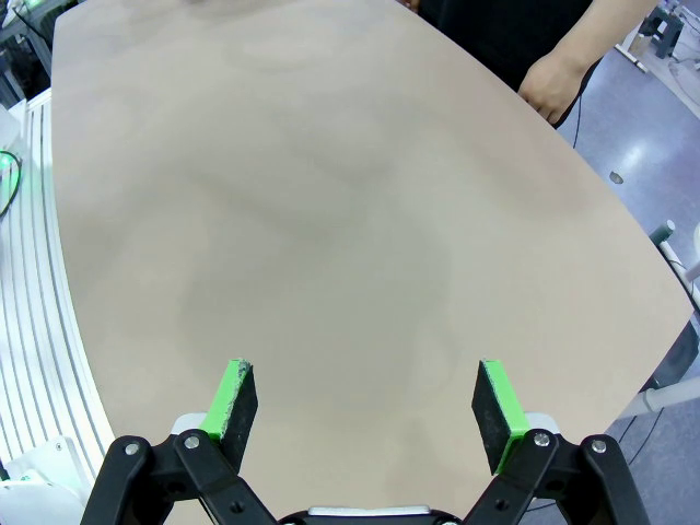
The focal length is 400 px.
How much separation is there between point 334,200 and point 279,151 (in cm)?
9.0

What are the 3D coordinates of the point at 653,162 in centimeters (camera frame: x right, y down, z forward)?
(163.1, -59.7, 164.3)

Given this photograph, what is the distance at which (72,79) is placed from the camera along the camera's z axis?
489 millimetres

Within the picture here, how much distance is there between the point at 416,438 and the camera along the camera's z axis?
0.973 ft

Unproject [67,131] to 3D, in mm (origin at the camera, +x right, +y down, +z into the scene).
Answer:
(-405, -200, 435)

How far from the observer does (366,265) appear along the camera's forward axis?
36.0 centimetres

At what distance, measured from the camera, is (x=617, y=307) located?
1.145 feet

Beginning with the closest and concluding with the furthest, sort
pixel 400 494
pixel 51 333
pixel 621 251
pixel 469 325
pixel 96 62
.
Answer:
pixel 400 494
pixel 469 325
pixel 621 251
pixel 51 333
pixel 96 62

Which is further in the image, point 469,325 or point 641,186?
point 641,186

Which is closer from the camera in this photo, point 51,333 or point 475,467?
point 475,467

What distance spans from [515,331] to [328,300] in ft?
0.56

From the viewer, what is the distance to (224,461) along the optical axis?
8.2 cm

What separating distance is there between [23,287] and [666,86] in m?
3.51

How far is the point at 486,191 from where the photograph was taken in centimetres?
40.0

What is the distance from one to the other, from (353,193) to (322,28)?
324 mm

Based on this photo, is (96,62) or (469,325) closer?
(469,325)

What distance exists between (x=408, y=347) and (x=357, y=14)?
0.53 metres

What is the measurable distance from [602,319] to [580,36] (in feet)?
1.37

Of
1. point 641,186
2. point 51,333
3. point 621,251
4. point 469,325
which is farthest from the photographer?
point 641,186

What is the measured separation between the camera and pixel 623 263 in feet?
1.22

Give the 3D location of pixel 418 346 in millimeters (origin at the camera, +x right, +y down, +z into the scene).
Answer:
(56, 62, 329)

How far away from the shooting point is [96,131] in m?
0.43

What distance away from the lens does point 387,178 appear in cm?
40.2
